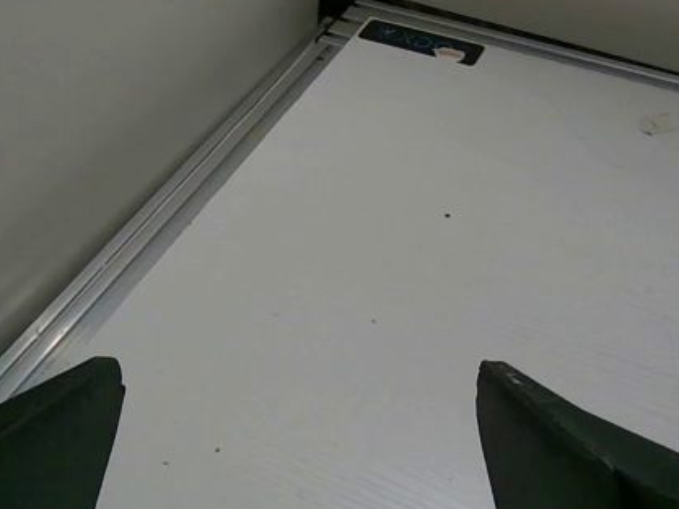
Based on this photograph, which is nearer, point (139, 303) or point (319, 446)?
point (319, 446)

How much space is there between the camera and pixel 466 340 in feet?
1.241

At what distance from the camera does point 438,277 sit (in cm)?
41.0

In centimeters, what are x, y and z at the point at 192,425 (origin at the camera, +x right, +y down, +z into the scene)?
(-8.1, 9.4, 34.3)

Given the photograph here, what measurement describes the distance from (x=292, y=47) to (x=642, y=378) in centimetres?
45.5

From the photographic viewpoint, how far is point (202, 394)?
0.356 m

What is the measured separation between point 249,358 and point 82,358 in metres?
0.100

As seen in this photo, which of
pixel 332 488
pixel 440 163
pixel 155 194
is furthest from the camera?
pixel 155 194

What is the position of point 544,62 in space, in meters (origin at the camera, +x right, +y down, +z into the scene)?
(0.177, -0.165, 0.569)

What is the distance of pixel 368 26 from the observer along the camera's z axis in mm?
610

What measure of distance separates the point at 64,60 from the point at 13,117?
4.9 cm

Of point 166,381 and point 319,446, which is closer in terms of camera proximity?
point 319,446

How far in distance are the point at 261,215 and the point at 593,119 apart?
274mm

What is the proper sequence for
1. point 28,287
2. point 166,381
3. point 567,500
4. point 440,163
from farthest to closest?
point 440,163, point 28,287, point 166,381, point 567,500

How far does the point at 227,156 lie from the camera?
0.519 meters

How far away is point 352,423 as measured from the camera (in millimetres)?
343

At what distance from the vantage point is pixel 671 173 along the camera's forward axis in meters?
0.473

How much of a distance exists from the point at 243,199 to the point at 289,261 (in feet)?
0.224

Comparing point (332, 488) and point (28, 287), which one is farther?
point (28, 287)

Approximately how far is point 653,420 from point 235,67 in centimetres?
43.0

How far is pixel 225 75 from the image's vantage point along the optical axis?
22.16 inches

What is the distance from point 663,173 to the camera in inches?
18.64

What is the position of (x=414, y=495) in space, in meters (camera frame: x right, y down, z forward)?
(0.038, 0.122, 0.317)
